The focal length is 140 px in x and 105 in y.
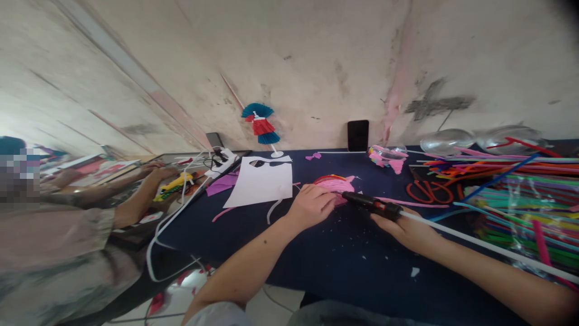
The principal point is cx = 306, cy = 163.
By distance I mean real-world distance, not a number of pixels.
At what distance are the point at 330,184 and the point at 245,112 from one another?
470 millimetres

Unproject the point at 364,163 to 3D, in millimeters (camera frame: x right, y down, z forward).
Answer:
(206, 2, 499)

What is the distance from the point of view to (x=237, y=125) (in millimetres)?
649

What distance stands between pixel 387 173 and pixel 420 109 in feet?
0.911

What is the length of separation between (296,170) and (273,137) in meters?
0.215

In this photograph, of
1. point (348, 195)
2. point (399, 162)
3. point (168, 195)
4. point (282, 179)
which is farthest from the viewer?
point (168, 195)

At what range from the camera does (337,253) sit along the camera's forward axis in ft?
0.917

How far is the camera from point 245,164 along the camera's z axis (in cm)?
59.2

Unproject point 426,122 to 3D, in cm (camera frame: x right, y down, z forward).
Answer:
(39.6, -17.7, 46.3)

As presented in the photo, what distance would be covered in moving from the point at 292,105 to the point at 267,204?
456 millimetres

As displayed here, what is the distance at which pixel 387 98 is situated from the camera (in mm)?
428

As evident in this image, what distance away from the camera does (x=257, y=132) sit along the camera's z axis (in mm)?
558

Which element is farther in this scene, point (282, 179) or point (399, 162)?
point (282, 179)

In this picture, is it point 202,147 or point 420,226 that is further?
point 202,147

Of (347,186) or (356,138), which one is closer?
(347,186)

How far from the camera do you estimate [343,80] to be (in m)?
0.416

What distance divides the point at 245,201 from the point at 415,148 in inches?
26.60

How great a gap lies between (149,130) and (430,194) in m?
1.374

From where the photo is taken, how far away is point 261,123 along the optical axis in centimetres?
53.3

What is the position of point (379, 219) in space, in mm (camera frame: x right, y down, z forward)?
(118, 119, 226)

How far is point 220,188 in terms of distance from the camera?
540mm

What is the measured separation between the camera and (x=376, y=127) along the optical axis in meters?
0.515

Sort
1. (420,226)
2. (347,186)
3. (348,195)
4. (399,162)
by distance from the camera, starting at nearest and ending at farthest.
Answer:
(420,226) < (348,195) < (347,186) < (399,162)
